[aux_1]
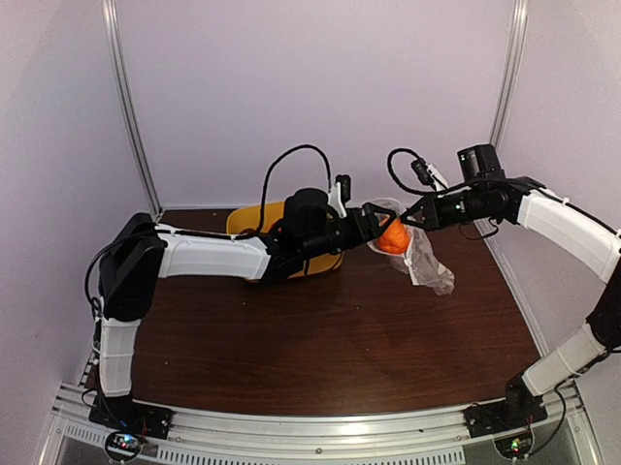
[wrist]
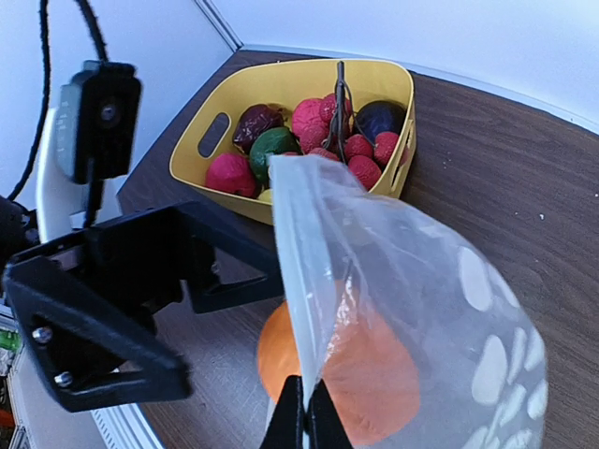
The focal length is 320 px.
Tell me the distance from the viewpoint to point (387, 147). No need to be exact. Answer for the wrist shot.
0.30 meters

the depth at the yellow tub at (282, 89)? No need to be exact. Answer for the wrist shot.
0.46 meters

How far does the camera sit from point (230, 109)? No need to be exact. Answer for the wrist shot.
0.48 meters

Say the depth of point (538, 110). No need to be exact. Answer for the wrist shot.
0.34 meters

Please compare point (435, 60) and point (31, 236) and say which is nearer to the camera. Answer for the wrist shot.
point (31, 236)

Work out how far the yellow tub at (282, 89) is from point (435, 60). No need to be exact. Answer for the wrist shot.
0.25 meters

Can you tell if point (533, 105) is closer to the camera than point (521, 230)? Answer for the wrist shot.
no

